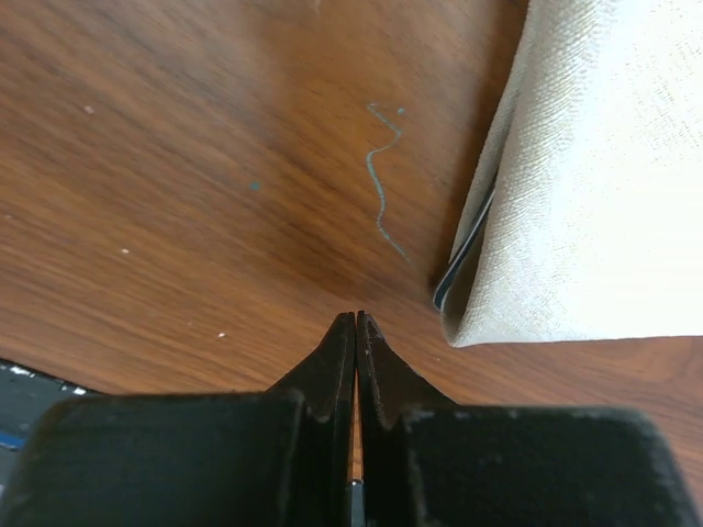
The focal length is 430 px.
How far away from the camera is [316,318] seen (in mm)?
169

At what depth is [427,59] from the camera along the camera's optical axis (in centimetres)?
10.9

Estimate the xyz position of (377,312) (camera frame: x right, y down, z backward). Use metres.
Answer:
(0.007, 0.016, -0.168)

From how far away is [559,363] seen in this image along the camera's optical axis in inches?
7.53

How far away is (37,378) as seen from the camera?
188mm

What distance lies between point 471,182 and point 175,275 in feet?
0.348

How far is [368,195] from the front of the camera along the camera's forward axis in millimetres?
134

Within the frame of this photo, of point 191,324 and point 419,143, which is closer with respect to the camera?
point 419,143

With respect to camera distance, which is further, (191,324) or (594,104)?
(191,324)

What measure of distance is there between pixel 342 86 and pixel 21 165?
0.097 metres

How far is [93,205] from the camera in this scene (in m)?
0.134

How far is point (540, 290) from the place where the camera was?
134 mm

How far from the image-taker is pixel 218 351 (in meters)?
0.181

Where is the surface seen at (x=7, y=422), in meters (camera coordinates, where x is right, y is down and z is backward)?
(-0.169, 0.073, -0.204)

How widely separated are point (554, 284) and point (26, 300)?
0.187 metres

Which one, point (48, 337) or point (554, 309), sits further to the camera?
point (48, 337)

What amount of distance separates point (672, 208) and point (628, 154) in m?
0.027
